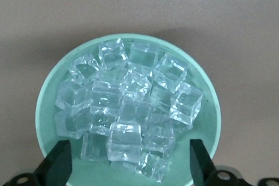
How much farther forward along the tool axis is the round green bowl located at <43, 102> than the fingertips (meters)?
0.019 m.
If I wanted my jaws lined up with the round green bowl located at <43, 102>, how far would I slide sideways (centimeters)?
Left: 6.5 cm.
